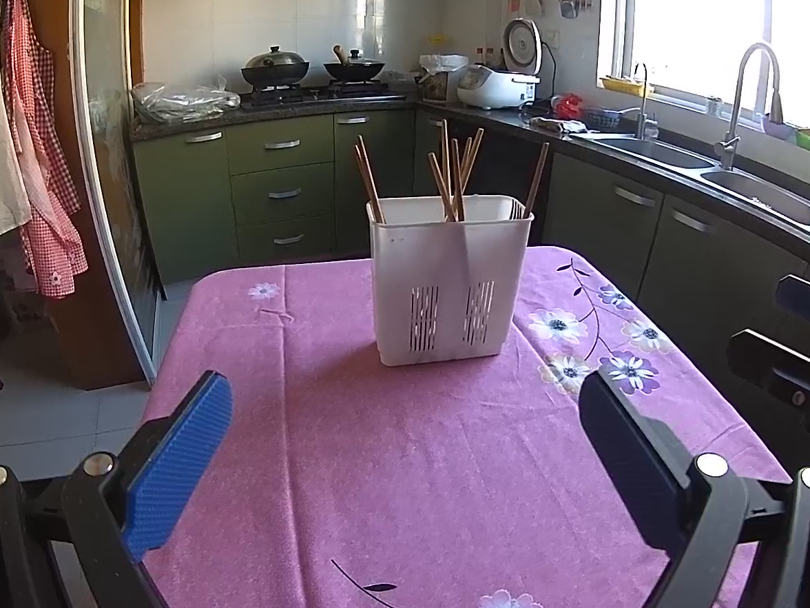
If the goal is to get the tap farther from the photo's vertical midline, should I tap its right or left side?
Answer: left
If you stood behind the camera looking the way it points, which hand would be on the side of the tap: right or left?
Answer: right
